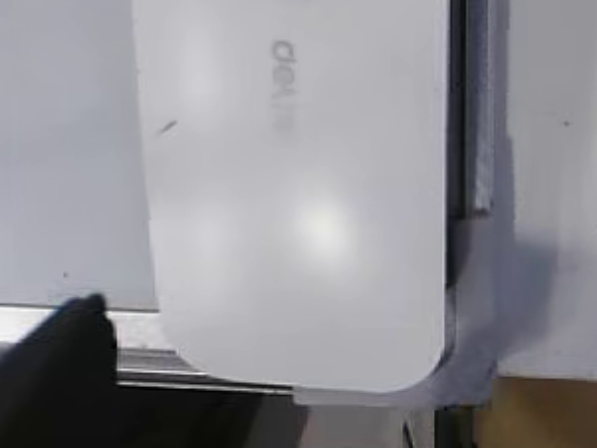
> Could you figure out which of pixel (x=488, y=221) and the eraser near (x=290, y=60) is farther away?
Pixel (x=488, y=221) is deeper.
> In the actual world, pixel (x=389, y=219) is how far from the eraser near (x=290, y=60)?
Somewhere around 0.038 metres.
> Estimate depth: pixel (x=461, y=24).
It's 0.216 metres away.
> Would you say pixel (x=584, y=6) or pixel (x=24, y=189) is farther from the camera?
The farther one is pixel (x=24, y=189).
> Can you measure pixel (x=584, y=6) to pixel (x=24, y=189)?
About 0.146 metres, straight-line.
> Camera distance of pixel (x=125, y=359)?
It's roughly 0.248 metres from the lens.
> What distance is pixel (x=14, y=84) from the camera at?
Depth: 0.246 metres.
> Can you measure pixel (x=461, y=24) to pixel (x=14, y=84)?
Best guess: 0.112 metres.
